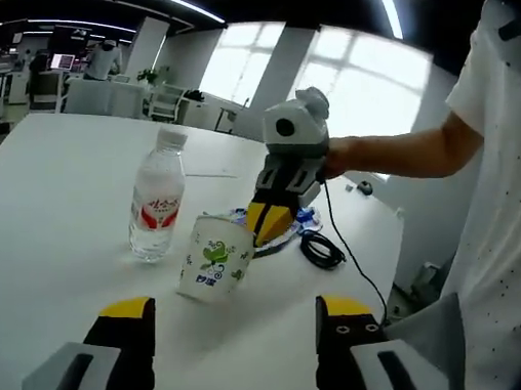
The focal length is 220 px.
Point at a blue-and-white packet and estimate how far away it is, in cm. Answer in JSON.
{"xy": [307, 218], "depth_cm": 56.7}
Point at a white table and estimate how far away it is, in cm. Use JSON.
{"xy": [55, 218], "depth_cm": 24.8}
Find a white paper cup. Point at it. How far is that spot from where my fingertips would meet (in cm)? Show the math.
Where the fingertips would meet: at (231, 287), depth ~ 12.4 cm
White paper cup: at (212, 259), depth ~ 18.9 cm
Forward = object depth - fingertip depth = 18.9 - 12.4 = 6.5 cm
Right of the fingertips ~ -1.8 cm
Down from the fingertips ~ -0.1 cm
Straight-line distance = sqrt(forward**2 + right**2 + down**2) = sqrt(6.5**2 + (-1.8)**2 + (-0.1)**2) = 6.7 cm
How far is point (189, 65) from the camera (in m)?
4.509
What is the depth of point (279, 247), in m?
0.426
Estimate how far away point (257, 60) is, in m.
3.179
